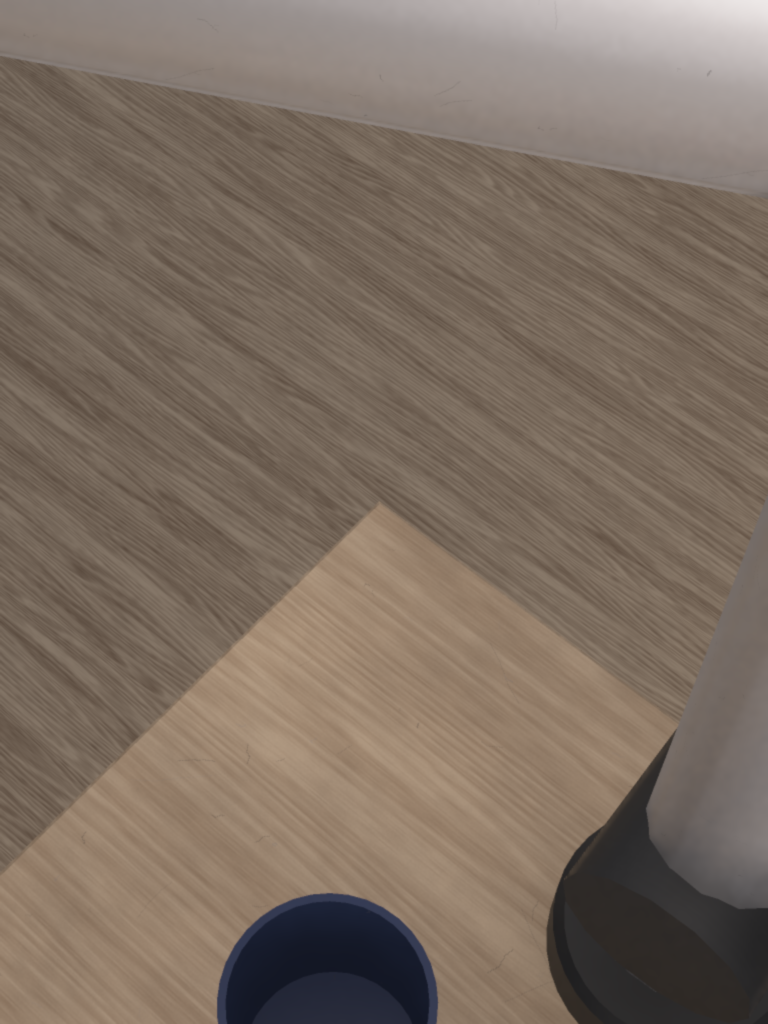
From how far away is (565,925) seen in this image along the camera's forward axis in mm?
626

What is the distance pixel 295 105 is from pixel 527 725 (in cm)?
45.3

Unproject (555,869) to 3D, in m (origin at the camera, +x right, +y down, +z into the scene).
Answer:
(0.072, 0.151, 0.674)

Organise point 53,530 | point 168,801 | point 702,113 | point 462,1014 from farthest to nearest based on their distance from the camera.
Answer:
point 53,530 → point 168,801 → point 462,1014 → point 702,113

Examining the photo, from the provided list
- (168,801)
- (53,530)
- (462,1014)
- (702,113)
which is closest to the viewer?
(702,113)

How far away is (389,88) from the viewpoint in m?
0.278

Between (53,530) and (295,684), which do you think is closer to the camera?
(295,684)

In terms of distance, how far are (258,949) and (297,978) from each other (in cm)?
7.1

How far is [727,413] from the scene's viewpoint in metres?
1.889

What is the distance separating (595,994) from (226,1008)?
149 millimetres

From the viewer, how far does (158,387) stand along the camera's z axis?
6.227 ft

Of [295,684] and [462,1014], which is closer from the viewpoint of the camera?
[462,1014]

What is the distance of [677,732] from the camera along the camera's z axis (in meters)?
0.487

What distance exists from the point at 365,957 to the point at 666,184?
1.620 metres

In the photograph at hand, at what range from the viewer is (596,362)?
192.5cm

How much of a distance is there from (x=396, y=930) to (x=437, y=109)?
0.362m

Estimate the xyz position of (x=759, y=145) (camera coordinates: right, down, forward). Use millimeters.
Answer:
(60, -59, 256)

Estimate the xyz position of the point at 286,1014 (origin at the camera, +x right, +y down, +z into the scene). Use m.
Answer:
(-0.039, 0.201, 0.638)

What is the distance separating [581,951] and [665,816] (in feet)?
0.445

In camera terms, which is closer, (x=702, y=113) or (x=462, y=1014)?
(x=702, y=113)

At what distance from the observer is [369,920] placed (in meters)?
0.577

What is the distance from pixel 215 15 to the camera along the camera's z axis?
28.1 centimetres

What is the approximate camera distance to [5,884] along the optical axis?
0.668m
